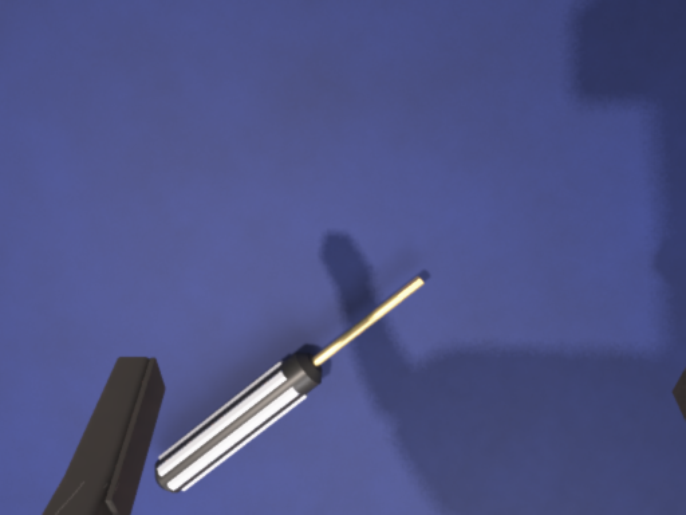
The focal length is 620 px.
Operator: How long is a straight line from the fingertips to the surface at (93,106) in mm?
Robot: 167
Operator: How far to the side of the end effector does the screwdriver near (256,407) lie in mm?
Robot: left: 48
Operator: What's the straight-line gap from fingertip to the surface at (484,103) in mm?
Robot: 123
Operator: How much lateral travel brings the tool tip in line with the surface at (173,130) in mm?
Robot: left: 80
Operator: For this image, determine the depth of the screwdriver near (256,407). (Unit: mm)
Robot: 225
